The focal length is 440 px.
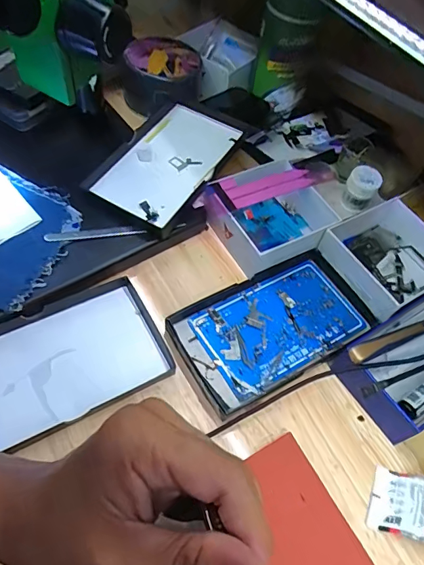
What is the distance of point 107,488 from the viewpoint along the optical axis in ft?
0.54

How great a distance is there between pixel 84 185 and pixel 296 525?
349 mm

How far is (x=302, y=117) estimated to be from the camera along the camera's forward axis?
58.5cm

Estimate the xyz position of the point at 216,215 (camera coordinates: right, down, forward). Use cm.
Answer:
(0.5, -6.5, 42.8)

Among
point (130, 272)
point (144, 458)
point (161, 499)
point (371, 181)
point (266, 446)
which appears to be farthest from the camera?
point (371, 181)

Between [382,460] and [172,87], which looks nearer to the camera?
[382,460]

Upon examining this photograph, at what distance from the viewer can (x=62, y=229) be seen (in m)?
0.41

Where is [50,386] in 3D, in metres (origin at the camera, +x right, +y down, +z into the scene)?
(-0.133, 0.086, 0.360)

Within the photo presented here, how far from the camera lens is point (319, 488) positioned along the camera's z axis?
33.0 centimetres

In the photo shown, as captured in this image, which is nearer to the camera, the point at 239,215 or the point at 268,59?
the point at 239,215

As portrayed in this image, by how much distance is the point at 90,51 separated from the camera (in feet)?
1.24

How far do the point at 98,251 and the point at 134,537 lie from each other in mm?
290

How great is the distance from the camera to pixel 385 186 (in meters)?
0.51

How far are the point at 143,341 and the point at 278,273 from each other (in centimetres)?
14.9

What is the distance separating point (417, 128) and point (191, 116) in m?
0.29

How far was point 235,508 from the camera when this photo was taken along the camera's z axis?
15.7cm

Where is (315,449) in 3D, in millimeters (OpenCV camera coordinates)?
(83, 135, 352)

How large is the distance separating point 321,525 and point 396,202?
1.059ft

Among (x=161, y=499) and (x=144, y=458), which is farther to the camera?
(x=161, y=499)

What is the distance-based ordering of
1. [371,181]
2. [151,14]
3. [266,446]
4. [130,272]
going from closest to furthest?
[266,446] < [130,272] < [371,181] < [151,14]

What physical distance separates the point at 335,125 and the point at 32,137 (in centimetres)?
39.9

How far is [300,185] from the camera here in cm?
45.0

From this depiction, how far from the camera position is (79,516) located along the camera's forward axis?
0.17 meters
